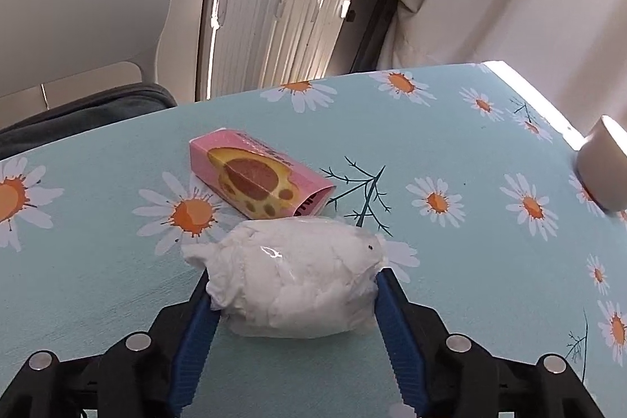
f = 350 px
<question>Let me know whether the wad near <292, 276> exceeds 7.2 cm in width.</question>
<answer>no</answer>
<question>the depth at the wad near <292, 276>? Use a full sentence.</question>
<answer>The picture puts the wad near <292, 276> at a depth of 11.0 cm.</answer>
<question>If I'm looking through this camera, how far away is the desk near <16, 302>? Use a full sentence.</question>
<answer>In camera coordinates, the desk near <16, 302> has a depth of 10.5 cm.</answer>
